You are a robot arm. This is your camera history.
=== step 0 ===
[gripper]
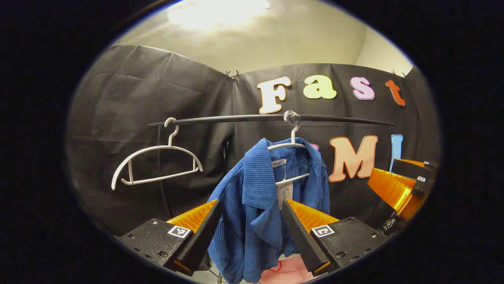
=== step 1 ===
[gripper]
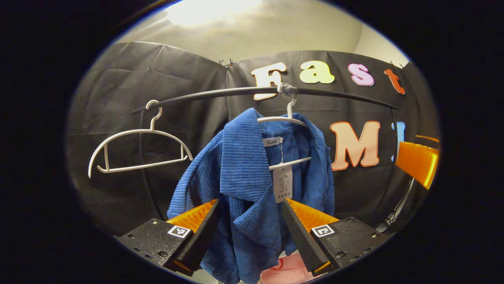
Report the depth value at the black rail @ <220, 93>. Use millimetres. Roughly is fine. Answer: 229 millimeters
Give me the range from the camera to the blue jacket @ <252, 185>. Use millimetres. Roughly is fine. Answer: 135 millimeters
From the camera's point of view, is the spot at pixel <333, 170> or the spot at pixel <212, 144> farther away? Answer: the spot at pixel <333, 170>
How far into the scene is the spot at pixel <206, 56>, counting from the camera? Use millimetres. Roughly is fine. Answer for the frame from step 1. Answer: 788 millimeters
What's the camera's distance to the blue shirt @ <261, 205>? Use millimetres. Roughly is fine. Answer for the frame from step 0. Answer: 160 millimeters
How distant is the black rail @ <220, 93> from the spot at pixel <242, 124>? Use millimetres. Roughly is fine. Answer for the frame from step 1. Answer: 123 millimeters
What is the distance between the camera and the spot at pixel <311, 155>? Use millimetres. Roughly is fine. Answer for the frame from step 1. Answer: 255 millimeters
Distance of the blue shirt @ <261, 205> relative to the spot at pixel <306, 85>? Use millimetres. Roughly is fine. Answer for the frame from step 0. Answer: 887 millimeters
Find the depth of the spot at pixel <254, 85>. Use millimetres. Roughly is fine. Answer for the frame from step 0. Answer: 926 millimeters
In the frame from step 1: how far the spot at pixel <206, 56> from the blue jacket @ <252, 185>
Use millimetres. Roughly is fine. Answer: 1206 millimeters
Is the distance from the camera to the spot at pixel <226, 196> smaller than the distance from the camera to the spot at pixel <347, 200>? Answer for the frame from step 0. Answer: yes
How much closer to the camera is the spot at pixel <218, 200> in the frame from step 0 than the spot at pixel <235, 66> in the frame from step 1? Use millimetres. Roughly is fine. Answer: 768 millimeters
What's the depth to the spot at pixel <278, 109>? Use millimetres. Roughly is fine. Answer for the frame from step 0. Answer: 815 millimeters
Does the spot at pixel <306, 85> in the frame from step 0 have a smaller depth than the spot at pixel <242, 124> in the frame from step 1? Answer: no
